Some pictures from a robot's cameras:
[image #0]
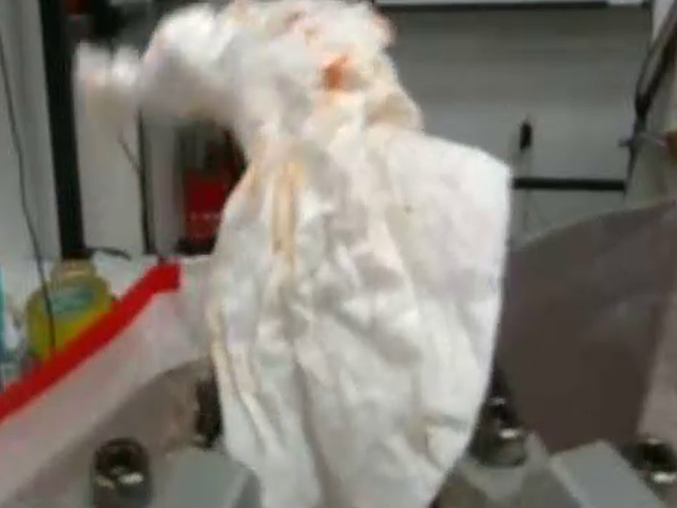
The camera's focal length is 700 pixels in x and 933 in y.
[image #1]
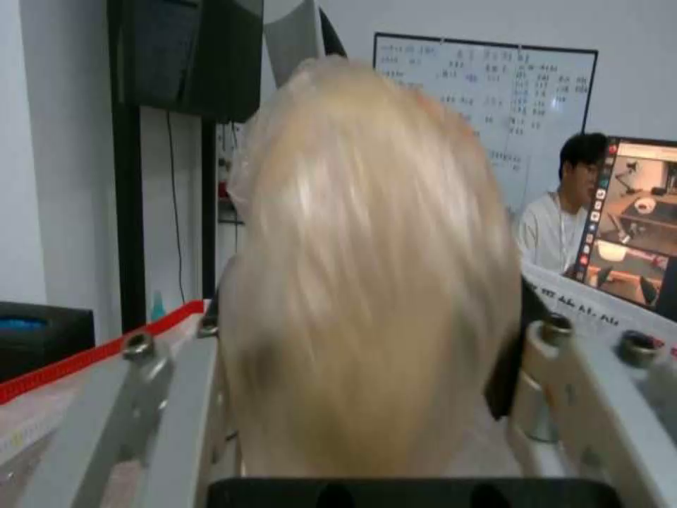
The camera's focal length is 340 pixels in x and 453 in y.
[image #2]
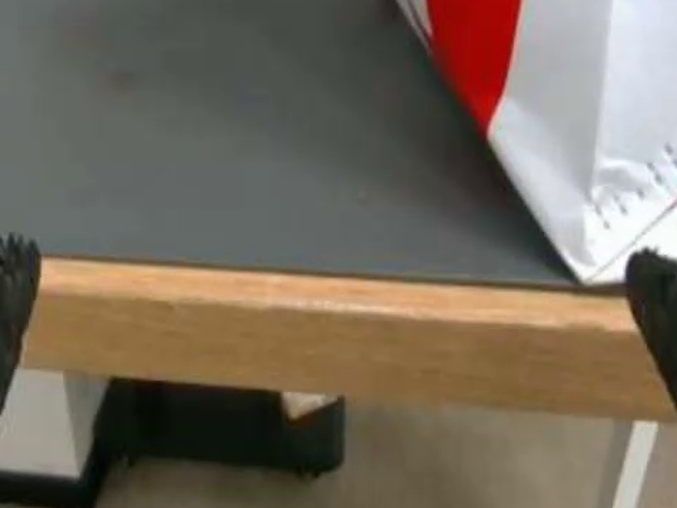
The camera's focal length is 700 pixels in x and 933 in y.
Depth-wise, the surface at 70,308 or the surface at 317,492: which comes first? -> The surface at 70,308
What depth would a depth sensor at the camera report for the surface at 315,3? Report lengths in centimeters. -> 43 centimeters
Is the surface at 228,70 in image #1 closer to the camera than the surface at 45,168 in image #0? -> Yep
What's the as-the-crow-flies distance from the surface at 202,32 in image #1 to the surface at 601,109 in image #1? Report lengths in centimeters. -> 294 centimeters
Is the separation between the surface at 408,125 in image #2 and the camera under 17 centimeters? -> Nope
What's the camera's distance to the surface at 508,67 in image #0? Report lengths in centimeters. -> 291 centimeters
